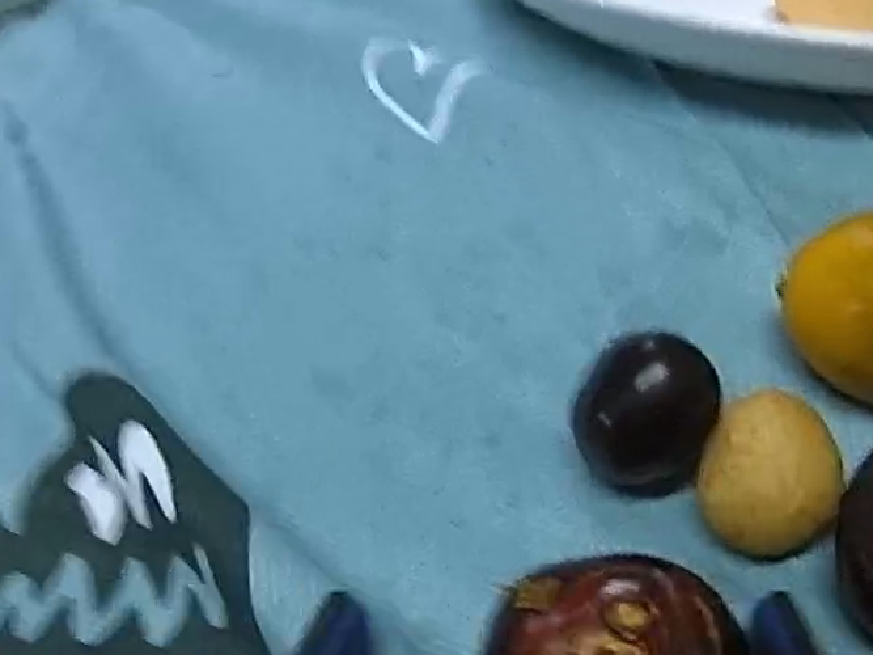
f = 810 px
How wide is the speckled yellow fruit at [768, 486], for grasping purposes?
Around 2.5 centimetres
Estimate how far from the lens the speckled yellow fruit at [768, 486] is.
Around 12.7 centimetres
